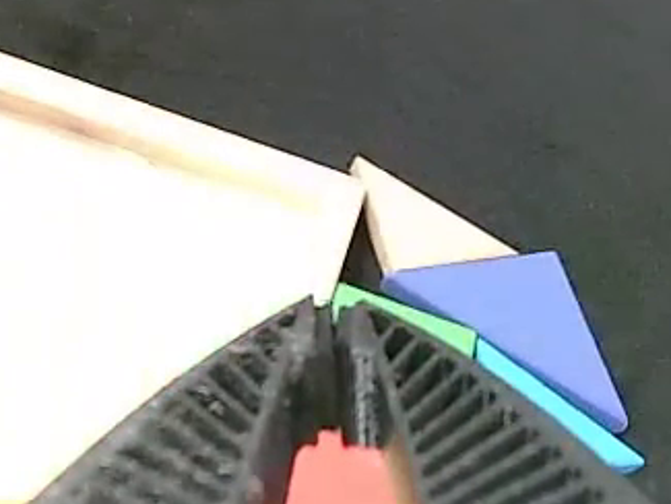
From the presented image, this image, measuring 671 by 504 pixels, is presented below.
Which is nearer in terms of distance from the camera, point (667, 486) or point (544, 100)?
point (667, 486)

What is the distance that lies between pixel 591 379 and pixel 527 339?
0.018 metres

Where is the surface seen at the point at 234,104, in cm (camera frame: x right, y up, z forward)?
(-2.7, 3.9, 25.0)

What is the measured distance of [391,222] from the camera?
239 millimetres

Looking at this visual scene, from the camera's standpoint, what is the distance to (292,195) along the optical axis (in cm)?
23.3

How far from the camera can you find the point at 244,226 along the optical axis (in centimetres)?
23.0

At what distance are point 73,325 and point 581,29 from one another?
0.178 meters

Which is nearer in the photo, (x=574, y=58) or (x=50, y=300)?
(x=50, y=300)

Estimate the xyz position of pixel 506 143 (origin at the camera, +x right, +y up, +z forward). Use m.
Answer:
(0.049, 0.031, 0.263)

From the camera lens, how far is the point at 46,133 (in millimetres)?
231

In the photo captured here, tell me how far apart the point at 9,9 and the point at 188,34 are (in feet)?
0.152

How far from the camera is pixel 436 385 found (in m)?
0.114

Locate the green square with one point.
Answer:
(409, 321)

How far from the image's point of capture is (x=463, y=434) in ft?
0.332

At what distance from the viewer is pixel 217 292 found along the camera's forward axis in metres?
0.221

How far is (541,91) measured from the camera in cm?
27.4

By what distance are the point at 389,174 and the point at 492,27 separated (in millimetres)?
67

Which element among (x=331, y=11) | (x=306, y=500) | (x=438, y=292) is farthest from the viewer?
(x=331, y=11)
